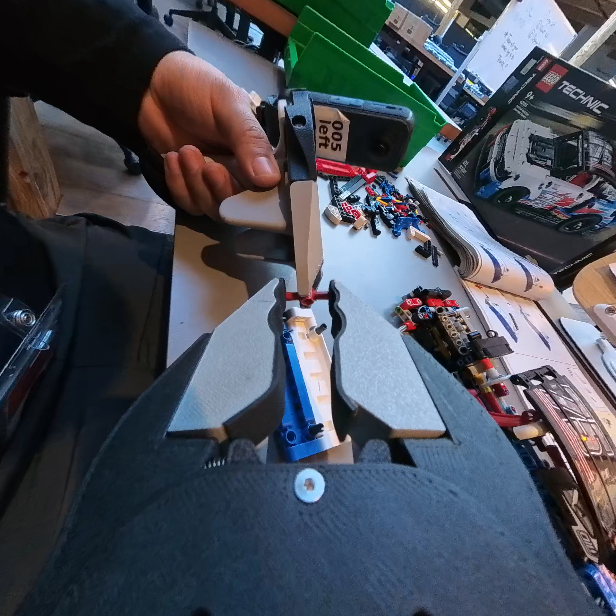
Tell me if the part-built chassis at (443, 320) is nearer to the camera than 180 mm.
No.
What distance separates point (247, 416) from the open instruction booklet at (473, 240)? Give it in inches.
Around 17.5 in.
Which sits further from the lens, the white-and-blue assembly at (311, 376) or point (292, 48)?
Point (292, 48).
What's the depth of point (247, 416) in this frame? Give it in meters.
Around 0.067 m.
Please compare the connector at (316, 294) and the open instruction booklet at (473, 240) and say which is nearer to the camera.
The connector.
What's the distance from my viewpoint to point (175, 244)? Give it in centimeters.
Around 19.5 cm.
